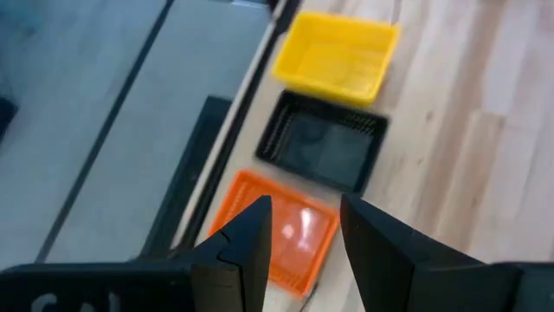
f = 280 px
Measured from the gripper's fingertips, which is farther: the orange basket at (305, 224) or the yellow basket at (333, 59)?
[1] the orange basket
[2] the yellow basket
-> [2]
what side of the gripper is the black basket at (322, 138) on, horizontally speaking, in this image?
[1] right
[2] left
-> [1]
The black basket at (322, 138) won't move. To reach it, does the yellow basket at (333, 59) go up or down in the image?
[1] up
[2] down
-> [2]
